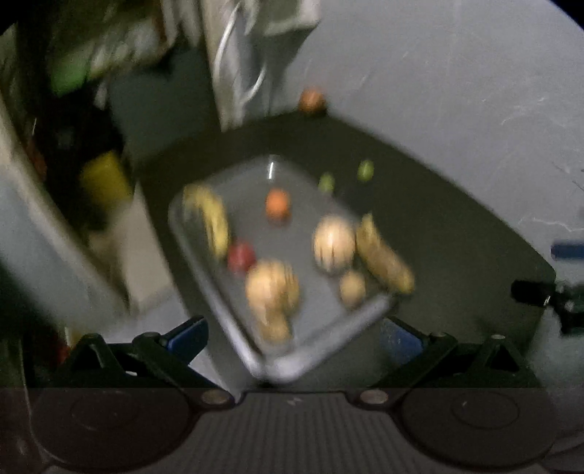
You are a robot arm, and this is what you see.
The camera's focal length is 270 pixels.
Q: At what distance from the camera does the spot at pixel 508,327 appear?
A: 253 millimetres.
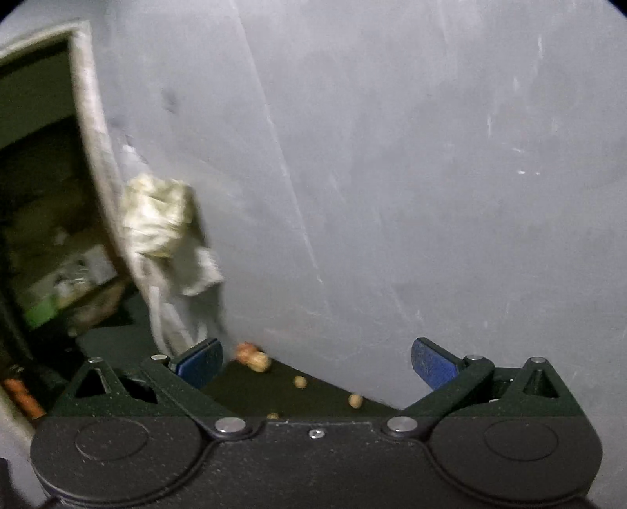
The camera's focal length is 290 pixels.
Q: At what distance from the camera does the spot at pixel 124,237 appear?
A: 747 millimetres.
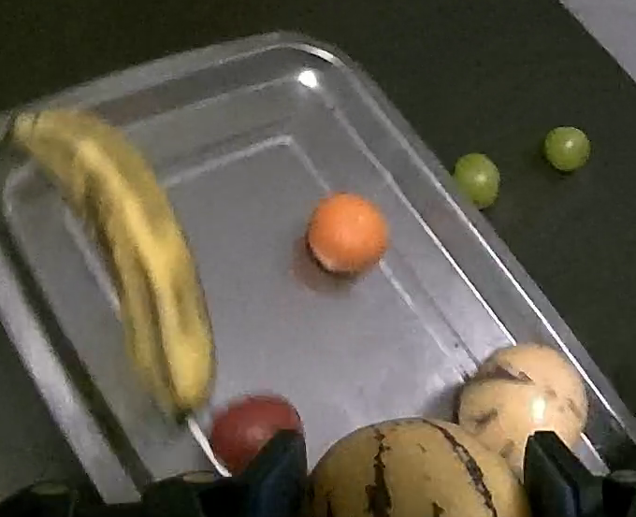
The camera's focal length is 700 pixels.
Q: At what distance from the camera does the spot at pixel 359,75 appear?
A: 348 millimetres.
